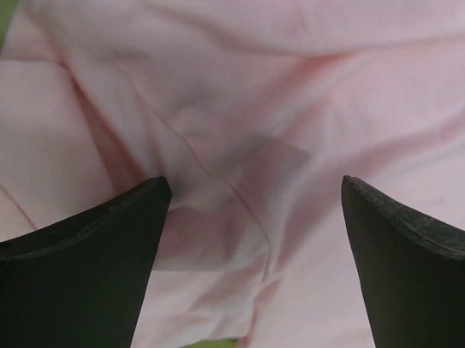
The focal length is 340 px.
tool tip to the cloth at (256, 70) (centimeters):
5.0
